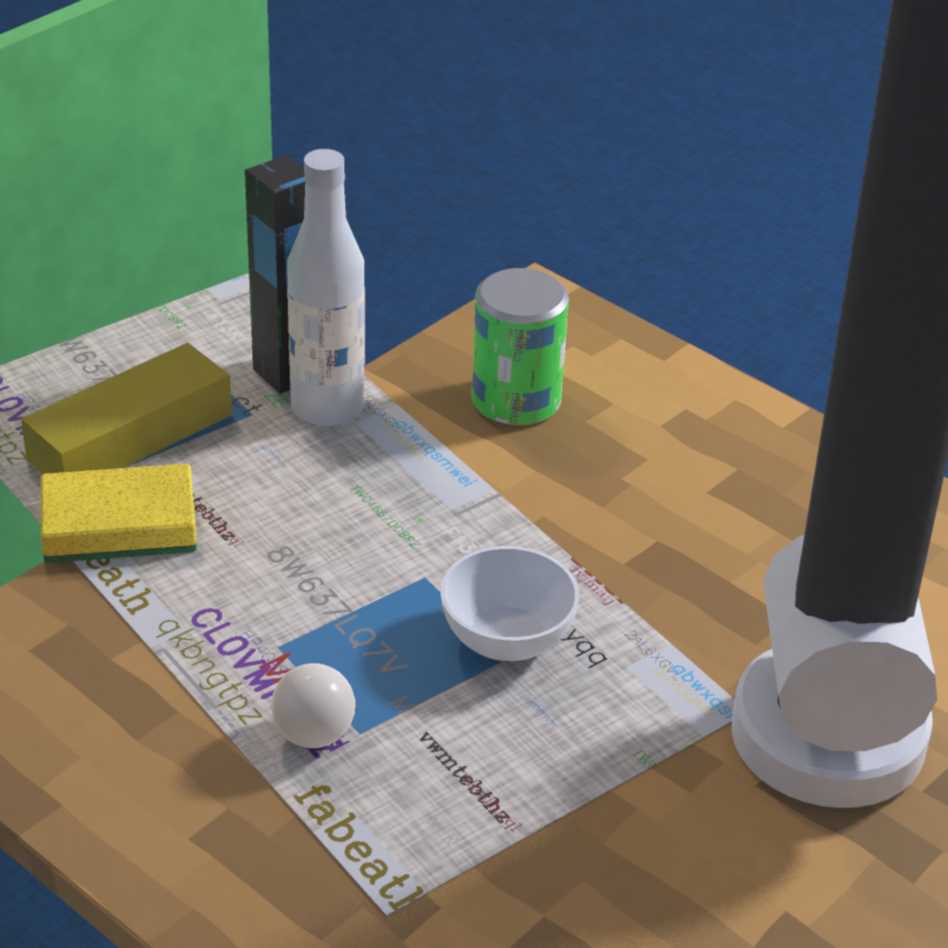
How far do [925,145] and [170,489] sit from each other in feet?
2.286

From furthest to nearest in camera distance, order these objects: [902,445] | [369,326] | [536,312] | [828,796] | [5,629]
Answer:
[369,326], [536,312], [5,629], [828,796], [902,445]

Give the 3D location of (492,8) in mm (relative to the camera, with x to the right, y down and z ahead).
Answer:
(31, -786, 3599)

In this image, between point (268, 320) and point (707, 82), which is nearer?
point (268, 320)

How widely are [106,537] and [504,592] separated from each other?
11.73 inches

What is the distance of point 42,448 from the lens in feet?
5.405

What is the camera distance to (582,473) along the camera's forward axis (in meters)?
1.692

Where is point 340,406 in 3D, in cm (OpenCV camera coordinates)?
(-10.7, -5.5, 171.7)

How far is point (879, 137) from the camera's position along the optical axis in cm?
116.1

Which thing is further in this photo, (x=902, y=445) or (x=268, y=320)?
(x=268, y=320)

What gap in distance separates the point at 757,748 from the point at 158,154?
35.46 inches

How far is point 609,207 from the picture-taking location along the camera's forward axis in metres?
3.129

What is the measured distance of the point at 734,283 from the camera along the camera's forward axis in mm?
2985

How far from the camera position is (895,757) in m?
1.416

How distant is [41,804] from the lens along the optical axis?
4.620 feet

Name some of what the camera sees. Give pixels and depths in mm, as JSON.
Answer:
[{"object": "box", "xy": [269, 261], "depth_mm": 1681}, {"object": "bowl", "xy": [509, 601], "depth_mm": 1562}]

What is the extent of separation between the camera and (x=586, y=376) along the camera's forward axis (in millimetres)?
1791

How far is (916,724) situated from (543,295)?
1.600 ft
